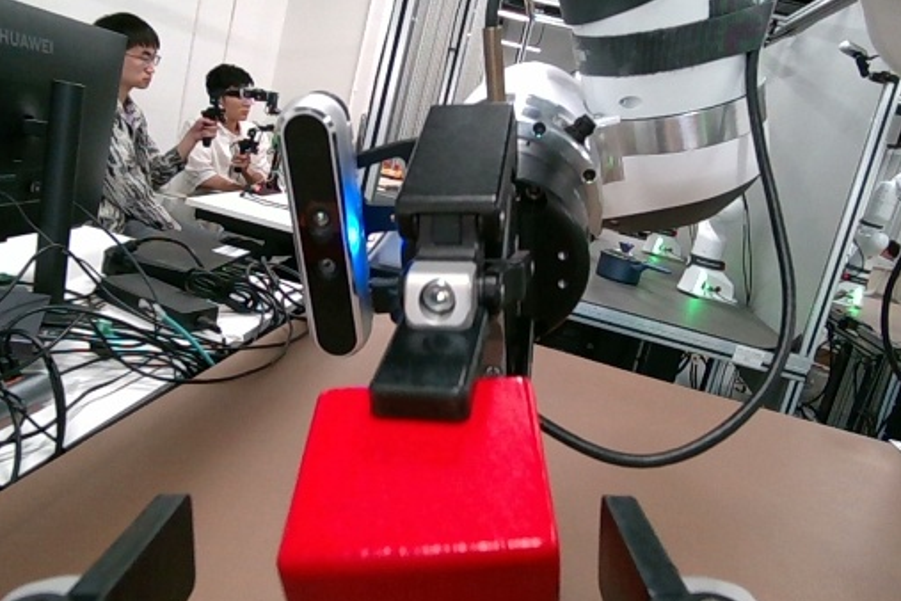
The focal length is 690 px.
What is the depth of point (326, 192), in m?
0.25
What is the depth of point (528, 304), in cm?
32.7
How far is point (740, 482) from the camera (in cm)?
99.7
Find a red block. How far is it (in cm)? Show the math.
Pixel: (420, 552)
Edge pixels: (287, 523), (553, 523)
Size in the image = 553 - 287 = 266 px
Real size ≈ 6.2 cm
Distance from the camera = focal length · real size / size in the image = 690 · 6.2 / 266 = 16.1 cm
